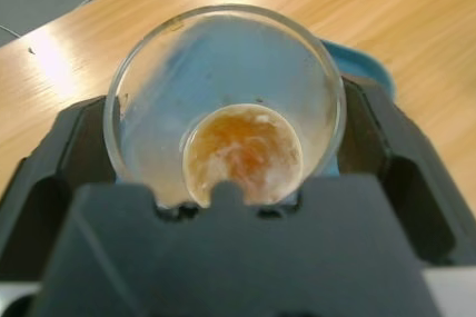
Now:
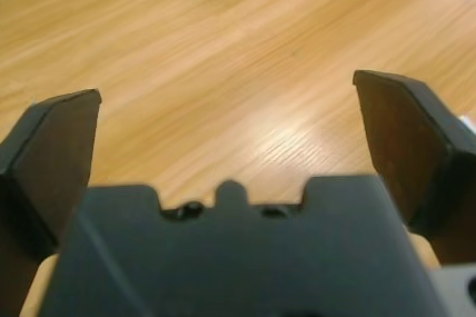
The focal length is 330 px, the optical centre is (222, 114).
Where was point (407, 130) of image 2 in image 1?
on the gripper
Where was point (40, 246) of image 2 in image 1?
on the gripper
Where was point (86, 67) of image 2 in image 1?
out of view
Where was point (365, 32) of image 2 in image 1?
out of view
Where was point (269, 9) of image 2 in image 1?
out of view
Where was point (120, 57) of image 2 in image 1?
out of view
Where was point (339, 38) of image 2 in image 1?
out of view
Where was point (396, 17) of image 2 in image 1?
out of view
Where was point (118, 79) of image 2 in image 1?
out of view
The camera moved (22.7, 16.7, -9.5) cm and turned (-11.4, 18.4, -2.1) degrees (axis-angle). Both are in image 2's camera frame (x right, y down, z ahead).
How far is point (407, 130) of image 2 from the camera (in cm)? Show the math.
In image 1: it moves with the camera, so can't triangulate
Estimated depth ≈ 8.8 cm
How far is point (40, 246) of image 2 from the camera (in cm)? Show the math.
In image 1: it moves with the camera, so can't triangulate
Estimated depth ≈ 8.6 cm
